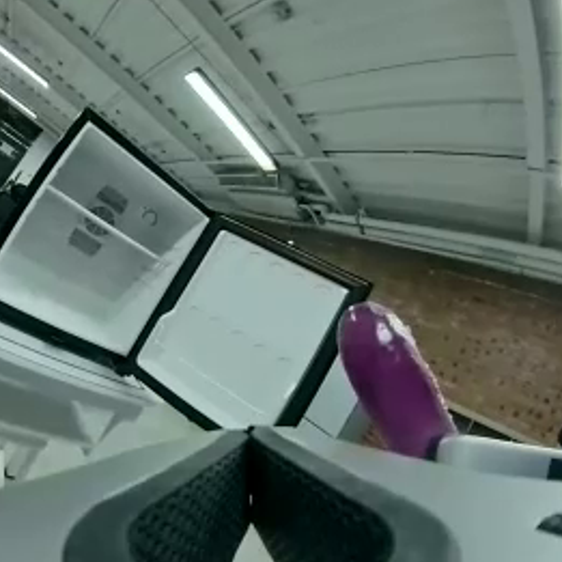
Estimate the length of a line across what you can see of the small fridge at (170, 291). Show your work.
Physical span ≈ 46.2 cm
Edge pixels: (122, 370), (218, 215)
Span in the image = sqrt((218 - 122)^2 + (370 - 215)^2) = 182 px
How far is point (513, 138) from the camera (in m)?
1.67
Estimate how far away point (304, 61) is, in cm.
214.9
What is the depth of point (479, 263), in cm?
255.2
